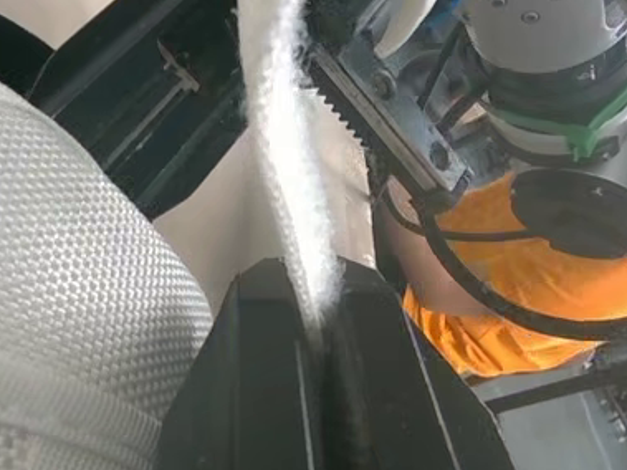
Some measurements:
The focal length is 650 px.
> Which has more distance from the camera: the spot at (88, 345) or the spot at (571, 191)?
spot at (571, 191)
> If I'm looking through this camera, how far away is the spot at (612, 230) (mm)? Leave out the unit.
273
> Can you tell me which is farther away, the spot at (427, 177) or the spot at (497, 67)?
spot at (497, 67)
> Next, the distance between the spot at (612, 230) and the spot at (571, 191). Use mm. Leave out the unit.
24
> Would you say the spot at (209, 68) sits under 270 mm away from the camera?
yes
> Distance from the spot at (209, 68) to the spot at (497, 67) (mm)? Leave out the unit.
140
> How far away from the viewer does the spot at (384, 411) sit (mm)? Leave out the unit.
61
